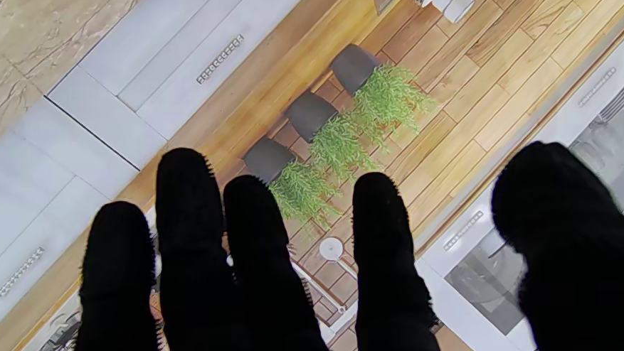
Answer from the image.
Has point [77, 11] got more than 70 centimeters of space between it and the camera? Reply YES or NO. NO.
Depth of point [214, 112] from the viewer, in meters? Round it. ~0.49 meters.
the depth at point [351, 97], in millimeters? ~509 millimeters.
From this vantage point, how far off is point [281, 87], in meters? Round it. ~0.50 meters.
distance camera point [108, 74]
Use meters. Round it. ~0.45 meters.
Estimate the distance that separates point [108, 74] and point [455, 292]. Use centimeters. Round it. ~50 centimeters.
